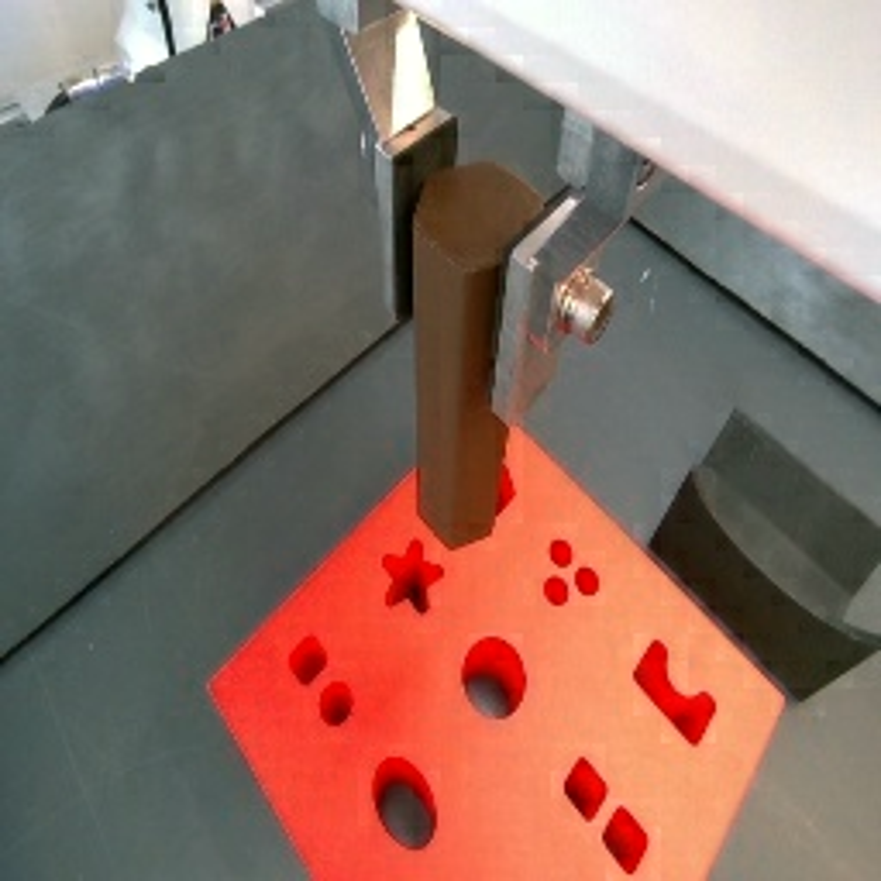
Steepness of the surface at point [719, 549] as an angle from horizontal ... 89°
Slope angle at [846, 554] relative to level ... 53°
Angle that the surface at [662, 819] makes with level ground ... 1°
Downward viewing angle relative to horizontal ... 53°
